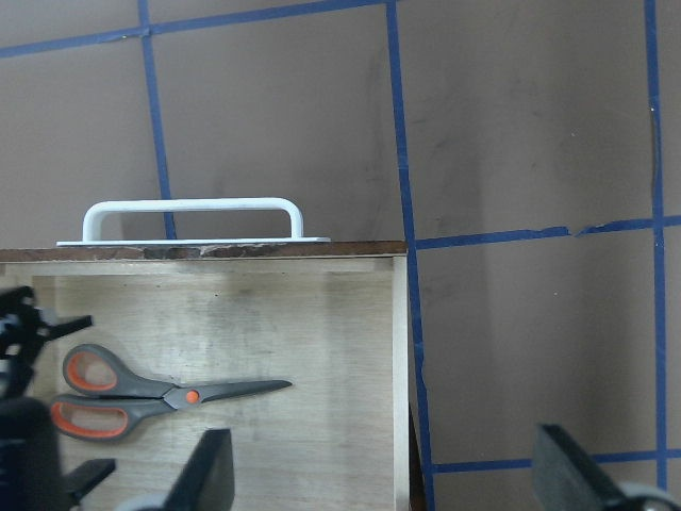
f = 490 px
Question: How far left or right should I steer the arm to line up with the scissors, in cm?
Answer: left by 18.6cm

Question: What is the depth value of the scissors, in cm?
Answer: about 39.2cm

